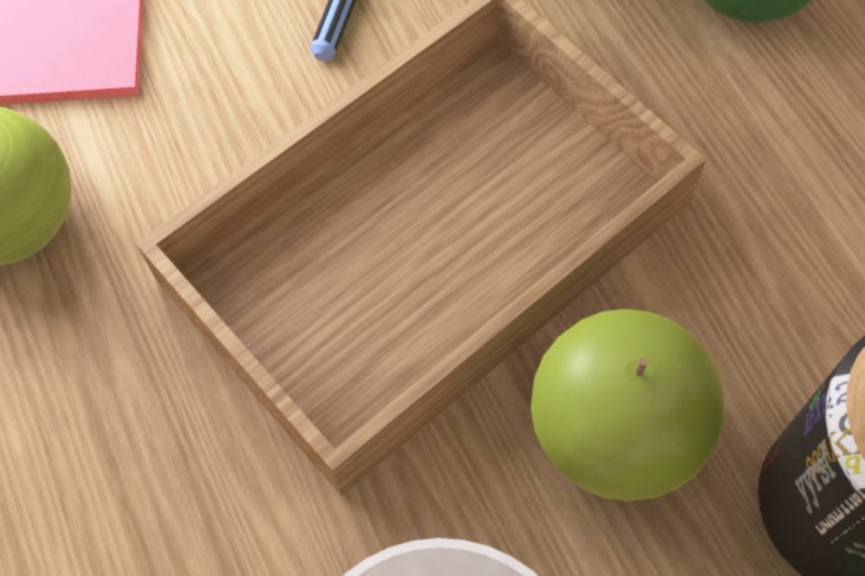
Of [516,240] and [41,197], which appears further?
[516,240]

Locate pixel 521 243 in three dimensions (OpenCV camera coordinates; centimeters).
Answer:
(3.5, -1.8, 45.6)

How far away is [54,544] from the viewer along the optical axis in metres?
0.41

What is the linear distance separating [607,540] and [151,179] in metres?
0.23

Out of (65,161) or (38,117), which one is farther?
(38,117)

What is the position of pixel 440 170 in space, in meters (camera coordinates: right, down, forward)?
(0.003, -0.048, 0.471)

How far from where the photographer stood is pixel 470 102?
485 millimetres

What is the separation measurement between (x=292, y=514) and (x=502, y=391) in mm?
89

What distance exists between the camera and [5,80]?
490 millimetres

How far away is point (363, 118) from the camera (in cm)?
46.5

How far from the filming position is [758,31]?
0.50 meters

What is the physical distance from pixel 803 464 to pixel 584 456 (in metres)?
0.07

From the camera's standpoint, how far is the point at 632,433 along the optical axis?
1.204 feet

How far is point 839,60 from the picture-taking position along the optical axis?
49.3 centimetres

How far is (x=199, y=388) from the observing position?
0.44m

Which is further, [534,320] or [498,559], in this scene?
[534,320]

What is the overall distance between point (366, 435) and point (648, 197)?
0.14 m

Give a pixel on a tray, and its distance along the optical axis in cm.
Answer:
(420, 230), 45.9 cm
